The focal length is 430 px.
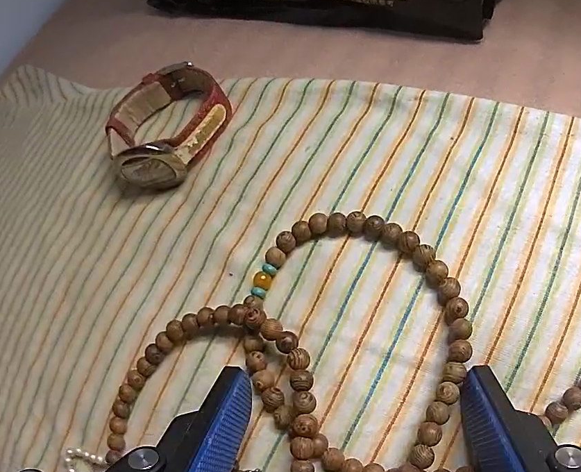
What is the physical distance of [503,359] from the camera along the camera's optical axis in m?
0.104

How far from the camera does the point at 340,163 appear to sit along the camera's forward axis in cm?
15.1

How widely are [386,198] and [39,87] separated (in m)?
0.280

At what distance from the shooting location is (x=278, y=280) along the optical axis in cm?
13.9

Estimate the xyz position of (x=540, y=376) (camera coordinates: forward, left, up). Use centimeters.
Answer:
(9.8, -6.8, -3.8)

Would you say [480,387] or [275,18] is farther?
[275,18]

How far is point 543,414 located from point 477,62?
140 millimetres

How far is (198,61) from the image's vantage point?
0.218 meters

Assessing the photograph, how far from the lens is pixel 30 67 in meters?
0.301

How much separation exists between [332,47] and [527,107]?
0.096m

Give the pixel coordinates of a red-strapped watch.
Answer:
(168, 129)

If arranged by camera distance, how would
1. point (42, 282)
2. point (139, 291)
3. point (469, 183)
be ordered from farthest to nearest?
1. point (42, 282)
2. point (139, 291)
3. point (469, 183)

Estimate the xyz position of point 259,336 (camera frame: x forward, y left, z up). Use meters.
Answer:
(0.131, 0.010, -0.031)

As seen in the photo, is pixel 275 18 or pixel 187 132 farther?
pixel 275 18

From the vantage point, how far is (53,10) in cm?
37.2

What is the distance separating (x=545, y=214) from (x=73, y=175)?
21.5cm

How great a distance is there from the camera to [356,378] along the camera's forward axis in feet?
0.381

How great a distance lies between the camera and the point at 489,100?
0.454 ft
